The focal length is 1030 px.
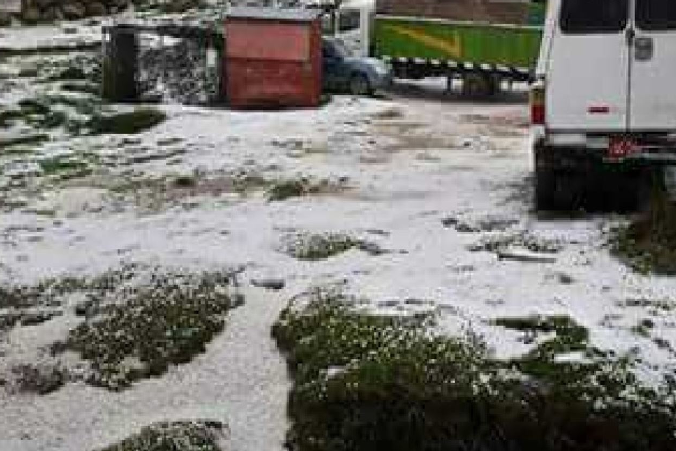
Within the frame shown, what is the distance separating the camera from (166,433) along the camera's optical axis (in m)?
5.16

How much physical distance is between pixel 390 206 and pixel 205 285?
10.2ft

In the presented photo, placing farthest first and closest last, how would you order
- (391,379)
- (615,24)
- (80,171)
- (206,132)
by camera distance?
(206,132) → (80,171) → (615,24) → (391,379)

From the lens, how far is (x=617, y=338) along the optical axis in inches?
204

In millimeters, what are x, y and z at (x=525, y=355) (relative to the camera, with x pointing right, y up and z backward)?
(918, -639, -5011)

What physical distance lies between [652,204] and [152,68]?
15.7 m

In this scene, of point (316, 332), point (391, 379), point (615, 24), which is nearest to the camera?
point (391, 379)

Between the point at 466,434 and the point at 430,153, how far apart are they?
981 cm

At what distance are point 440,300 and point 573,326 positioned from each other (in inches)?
37.2

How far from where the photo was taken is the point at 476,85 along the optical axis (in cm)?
2738

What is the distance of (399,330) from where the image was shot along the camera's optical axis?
5510 mm

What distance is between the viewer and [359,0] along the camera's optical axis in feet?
102

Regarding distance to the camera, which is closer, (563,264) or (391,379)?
(391,379)

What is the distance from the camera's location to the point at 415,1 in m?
28.3

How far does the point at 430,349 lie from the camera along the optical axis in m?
5.16

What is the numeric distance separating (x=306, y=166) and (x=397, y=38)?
16.3 metres

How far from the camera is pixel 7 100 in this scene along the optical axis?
1954 cm

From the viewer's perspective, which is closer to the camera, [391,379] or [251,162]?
[391,379]

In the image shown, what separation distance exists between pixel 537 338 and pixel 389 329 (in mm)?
811

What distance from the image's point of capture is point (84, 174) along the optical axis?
498 inches

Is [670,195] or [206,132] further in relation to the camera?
[206,132]

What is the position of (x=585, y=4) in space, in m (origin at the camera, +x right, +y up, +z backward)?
(2.02, 1.81, -8.23)

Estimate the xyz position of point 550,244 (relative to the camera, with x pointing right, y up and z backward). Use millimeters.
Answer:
(1561, -144, -7488)
